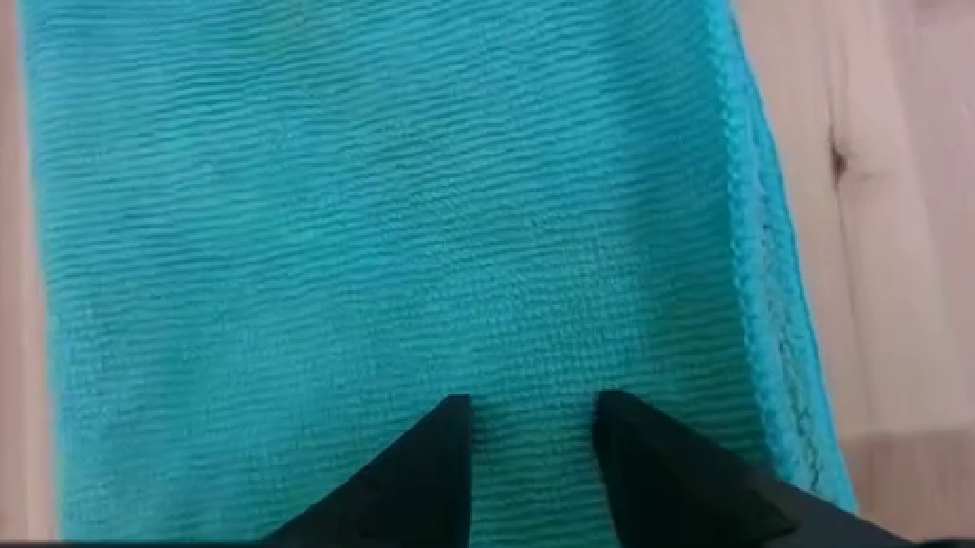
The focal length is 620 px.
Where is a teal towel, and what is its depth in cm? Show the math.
Location: (408, 186)
Edge pixels: (50, 306), (805, 306)
Size in the image = 805 - 50 = 755 px
True size: about 14.6 cm
Depth = focal length * true size / size in the image = 620 * 14.6 / 755 = 12.0 cm
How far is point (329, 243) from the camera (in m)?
0.120
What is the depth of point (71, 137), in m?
0.128
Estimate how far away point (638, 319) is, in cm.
11.2
